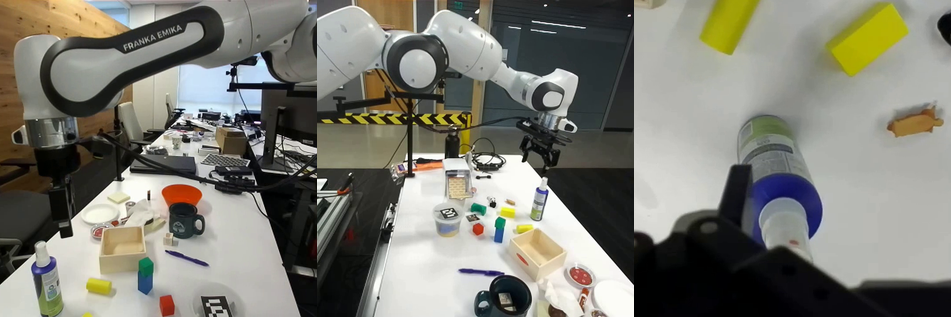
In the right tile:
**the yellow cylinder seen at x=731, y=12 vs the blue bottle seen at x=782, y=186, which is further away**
yellow cylinder

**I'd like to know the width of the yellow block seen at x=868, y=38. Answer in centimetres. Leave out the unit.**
3.4

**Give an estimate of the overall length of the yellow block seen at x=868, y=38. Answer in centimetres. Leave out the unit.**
6.0

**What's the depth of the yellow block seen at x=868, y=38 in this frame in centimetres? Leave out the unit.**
35.8

